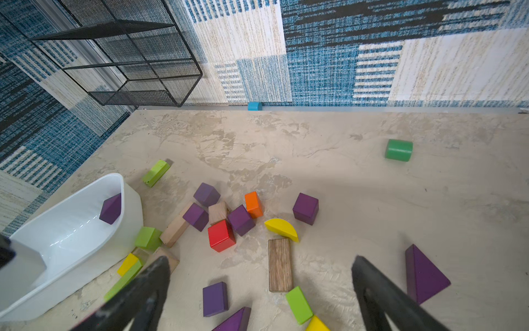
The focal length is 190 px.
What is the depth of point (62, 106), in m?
0.573
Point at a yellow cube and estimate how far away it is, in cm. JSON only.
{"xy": [131, 259], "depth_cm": 31.1}
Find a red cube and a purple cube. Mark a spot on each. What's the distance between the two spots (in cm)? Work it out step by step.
Red cube: at (219, 231), depth ≈ 28.4 cm
Purple cube: at (305, 208), depth ≈ 26.8 cm
Offset in the image plane ≈ 13.3 cm
Depth offset = 28.4 − 26.8 = 1.6 cm
Total distance = √(offset in the image plane² + depth offset²) = √(13.3² + 1.6²) = 13.4 cm
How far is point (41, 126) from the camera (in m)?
0.536
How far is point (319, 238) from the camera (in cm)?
27.0
